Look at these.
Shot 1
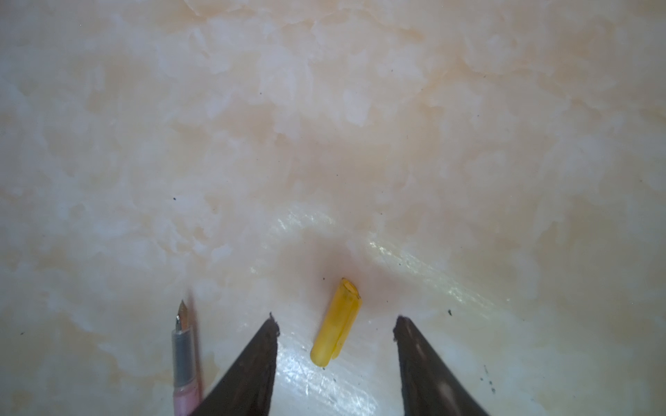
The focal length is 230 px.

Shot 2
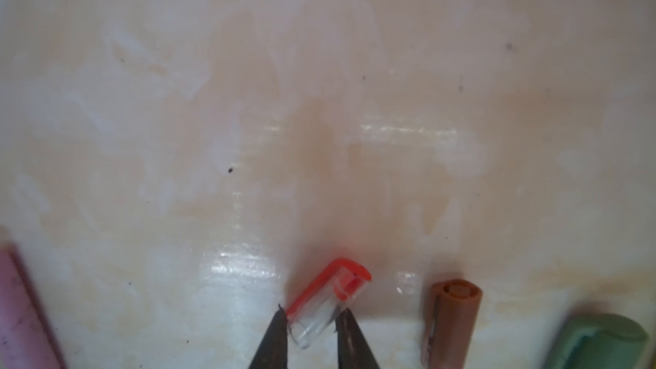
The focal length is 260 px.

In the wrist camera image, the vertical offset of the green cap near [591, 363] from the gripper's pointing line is 4 mm down.
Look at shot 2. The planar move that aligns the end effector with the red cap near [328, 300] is 7 mm to the right and 12 mm up.
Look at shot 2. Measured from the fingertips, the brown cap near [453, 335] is 49 mm away.
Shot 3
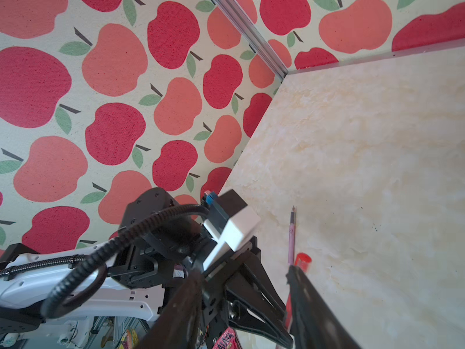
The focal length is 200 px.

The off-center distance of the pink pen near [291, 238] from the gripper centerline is 108 mm to the right.
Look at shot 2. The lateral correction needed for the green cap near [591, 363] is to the right.
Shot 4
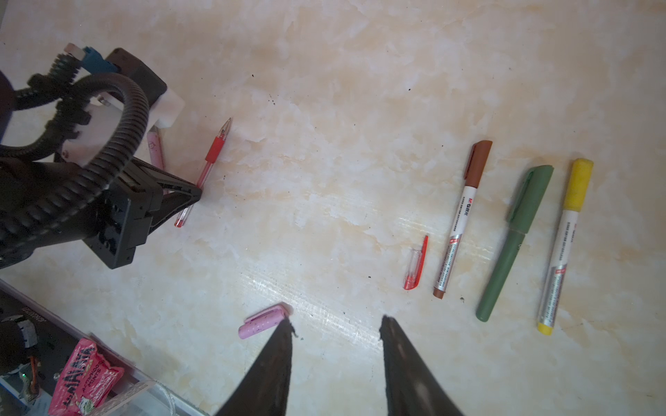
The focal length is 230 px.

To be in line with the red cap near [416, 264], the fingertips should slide 81 mm to the right.
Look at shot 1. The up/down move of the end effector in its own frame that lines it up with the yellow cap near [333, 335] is 33 mm down.
